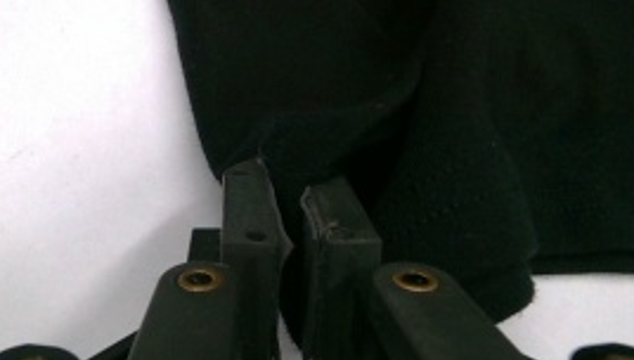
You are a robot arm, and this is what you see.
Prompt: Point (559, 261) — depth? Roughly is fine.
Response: 15 cm

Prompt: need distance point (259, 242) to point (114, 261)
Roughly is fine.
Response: 6 cm

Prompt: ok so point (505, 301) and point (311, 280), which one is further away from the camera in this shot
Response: Point (505, 301)

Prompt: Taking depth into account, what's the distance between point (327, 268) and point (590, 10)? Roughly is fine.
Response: 17 cm

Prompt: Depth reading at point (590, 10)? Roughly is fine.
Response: 21 cm

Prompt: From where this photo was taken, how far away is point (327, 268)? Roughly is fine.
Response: 8 cm

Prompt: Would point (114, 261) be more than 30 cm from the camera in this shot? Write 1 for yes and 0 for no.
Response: 0

